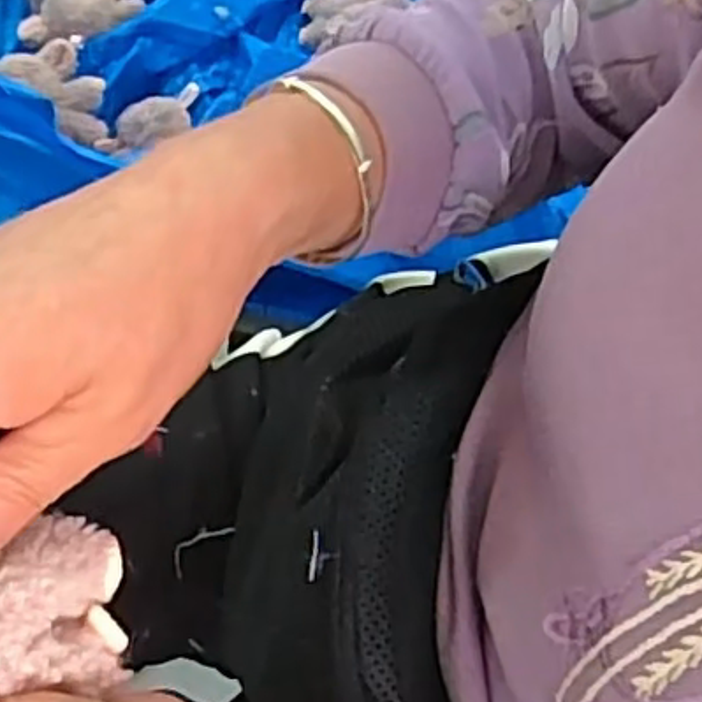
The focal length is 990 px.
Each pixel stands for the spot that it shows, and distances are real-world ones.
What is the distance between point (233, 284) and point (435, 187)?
120mm

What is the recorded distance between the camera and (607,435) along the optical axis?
28.7cm

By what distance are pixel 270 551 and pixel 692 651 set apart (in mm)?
194

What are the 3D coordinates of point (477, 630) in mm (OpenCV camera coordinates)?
(46, 103, 369)

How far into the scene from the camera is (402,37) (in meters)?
0.36

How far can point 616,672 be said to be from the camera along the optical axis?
0.907 ft

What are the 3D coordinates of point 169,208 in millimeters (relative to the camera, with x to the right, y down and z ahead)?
(-50, -39, 268)

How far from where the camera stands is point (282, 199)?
29.2cm

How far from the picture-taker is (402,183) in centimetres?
36.8

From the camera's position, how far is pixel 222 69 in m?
1.08

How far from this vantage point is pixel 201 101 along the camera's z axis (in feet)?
3.44

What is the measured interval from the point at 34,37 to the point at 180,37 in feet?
0.51

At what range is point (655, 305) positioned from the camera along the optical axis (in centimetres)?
27.5

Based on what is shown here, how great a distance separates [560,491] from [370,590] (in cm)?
9.0

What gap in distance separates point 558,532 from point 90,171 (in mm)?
684

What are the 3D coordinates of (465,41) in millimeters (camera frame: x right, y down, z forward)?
(42, -116, 371)

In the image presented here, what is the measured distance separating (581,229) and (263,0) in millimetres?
853

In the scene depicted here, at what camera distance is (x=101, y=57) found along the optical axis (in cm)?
102.7
